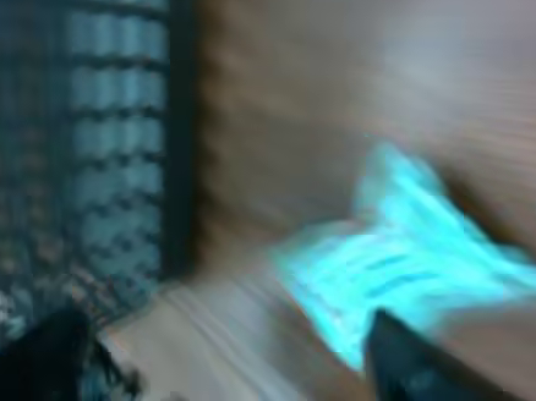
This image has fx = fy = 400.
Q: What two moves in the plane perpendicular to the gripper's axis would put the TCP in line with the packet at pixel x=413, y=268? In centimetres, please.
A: 9.1 cm right, then 4.8 cm down.
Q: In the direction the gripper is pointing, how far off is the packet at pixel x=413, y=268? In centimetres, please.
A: 8.6 cm.
